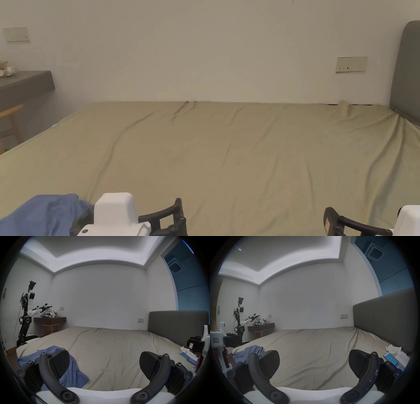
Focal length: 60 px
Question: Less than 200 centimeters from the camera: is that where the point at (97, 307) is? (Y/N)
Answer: Y

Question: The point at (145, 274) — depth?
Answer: About 128 centimeters

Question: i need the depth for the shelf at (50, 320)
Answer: About 97 centimeters

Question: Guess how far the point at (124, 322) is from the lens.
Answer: About 146 centimeters

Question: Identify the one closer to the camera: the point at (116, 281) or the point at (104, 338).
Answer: The point at (104, 338)

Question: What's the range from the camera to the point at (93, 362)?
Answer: About 39 centimeters

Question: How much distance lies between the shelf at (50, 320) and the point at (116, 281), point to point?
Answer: About 181 centimeters

